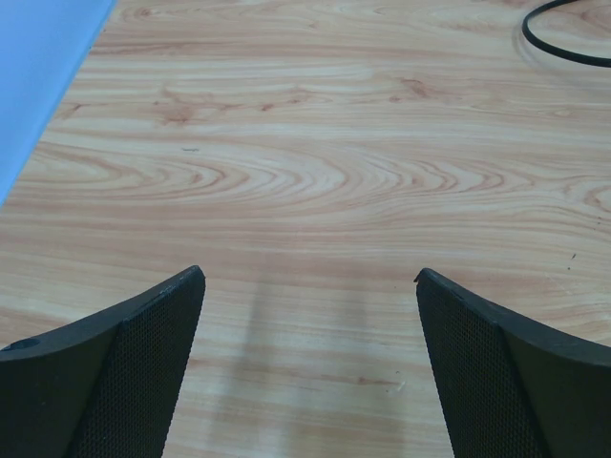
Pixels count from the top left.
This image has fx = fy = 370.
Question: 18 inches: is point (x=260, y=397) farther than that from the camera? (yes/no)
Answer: No.

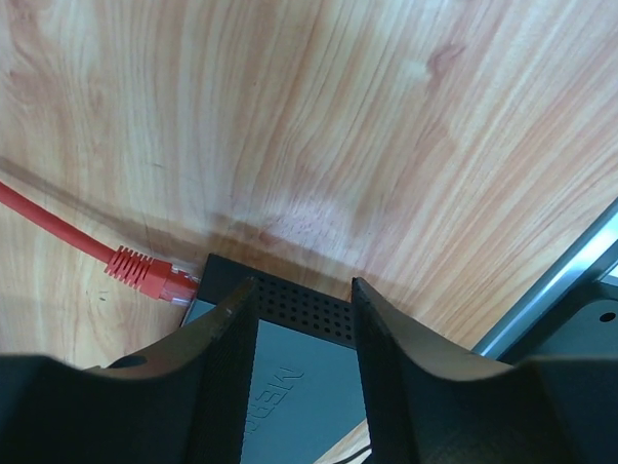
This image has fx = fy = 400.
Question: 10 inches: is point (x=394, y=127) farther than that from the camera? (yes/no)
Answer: No.

